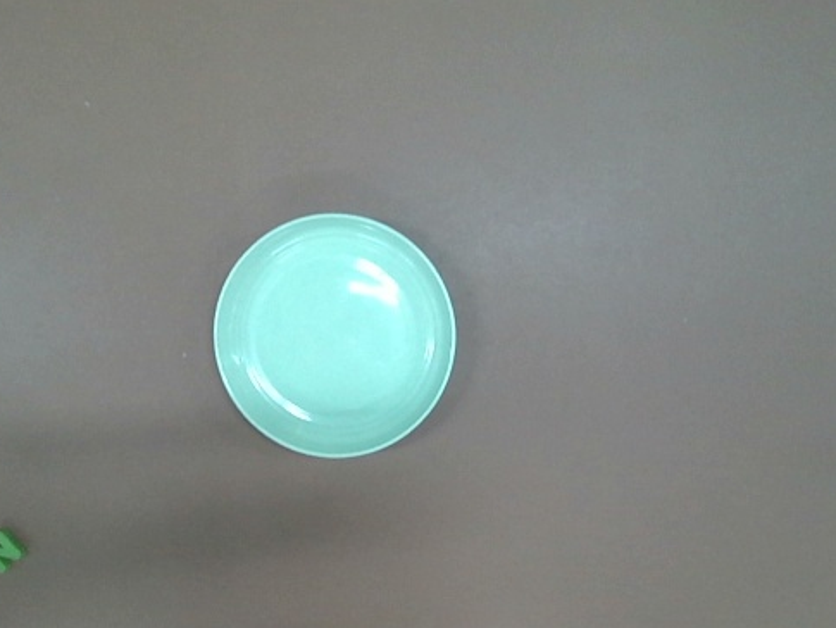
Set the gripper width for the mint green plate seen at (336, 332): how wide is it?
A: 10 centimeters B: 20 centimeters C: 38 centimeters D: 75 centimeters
B: 20 centimeters
